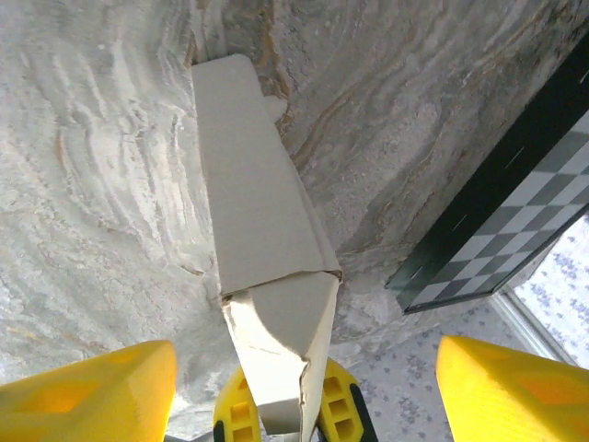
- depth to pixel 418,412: 70 cm.
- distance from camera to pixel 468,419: 8 cm.
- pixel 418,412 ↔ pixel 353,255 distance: 50 cm.
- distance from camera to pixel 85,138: 18 cm.
